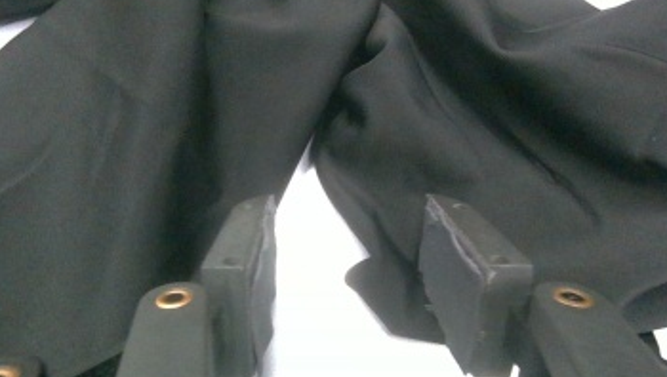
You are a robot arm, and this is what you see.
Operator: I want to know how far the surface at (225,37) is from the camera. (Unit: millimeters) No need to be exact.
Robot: 120 mm
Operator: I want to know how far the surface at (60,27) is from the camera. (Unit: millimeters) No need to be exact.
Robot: 108 mm
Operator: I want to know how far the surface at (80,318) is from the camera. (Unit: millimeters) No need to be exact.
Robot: 82 mm
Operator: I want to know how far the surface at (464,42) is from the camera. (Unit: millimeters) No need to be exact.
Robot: 138 mm
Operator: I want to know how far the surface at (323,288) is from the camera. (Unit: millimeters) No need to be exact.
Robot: 95 mm
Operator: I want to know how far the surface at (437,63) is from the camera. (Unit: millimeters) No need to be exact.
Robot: 142 mm
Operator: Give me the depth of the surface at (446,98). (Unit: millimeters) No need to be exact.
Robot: 138 mm
